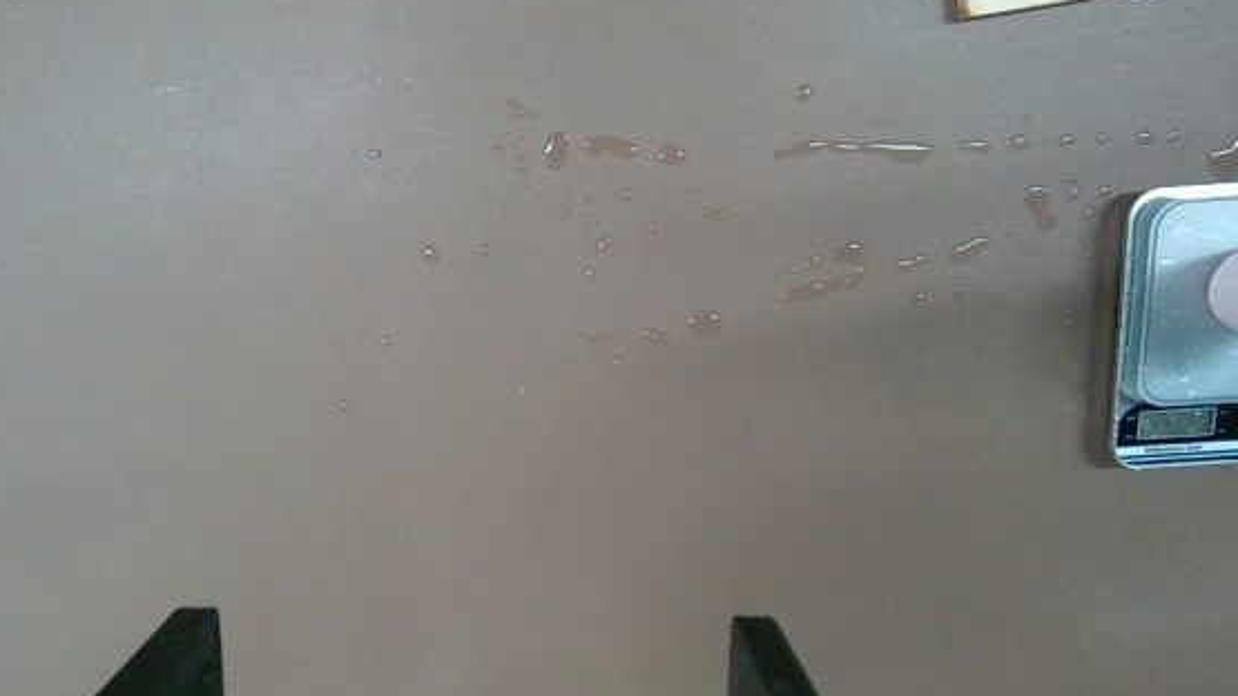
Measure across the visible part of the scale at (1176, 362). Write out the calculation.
Real size ≈ 20.2 cm
Edges: (1173, 188), (1173, 465)
Apparent size = 465 − 188 = 277 px
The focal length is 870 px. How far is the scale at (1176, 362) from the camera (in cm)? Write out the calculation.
Depth = focal length × real size ÷ apparent size = 870 × 20.2 ÷ 277 = 63.4 cm
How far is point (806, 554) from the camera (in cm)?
67.1
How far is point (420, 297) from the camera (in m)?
0.630
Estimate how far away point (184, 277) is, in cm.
63.0
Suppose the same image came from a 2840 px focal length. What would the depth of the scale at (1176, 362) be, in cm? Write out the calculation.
Depth = focal length × real size ÷ apparent size = 2840 × 20.2 ÷ 277 = 207.1 cm
